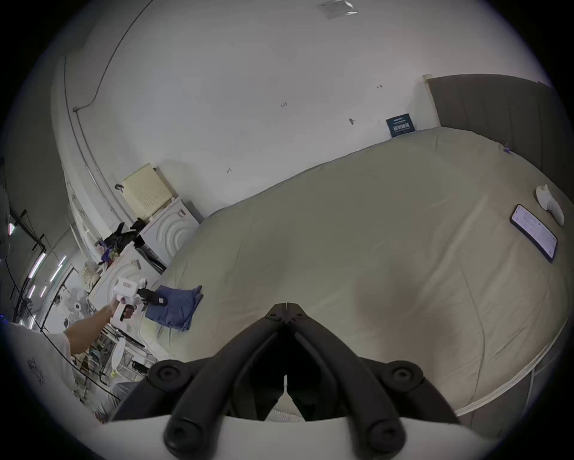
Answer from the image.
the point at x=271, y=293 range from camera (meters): 0.39
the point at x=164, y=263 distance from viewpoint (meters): 1.13
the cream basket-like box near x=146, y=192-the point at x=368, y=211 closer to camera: point at x=368, y=211
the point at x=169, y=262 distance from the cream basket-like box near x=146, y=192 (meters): 0.71
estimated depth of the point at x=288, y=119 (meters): 0.95
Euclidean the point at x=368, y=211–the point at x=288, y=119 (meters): 0.86
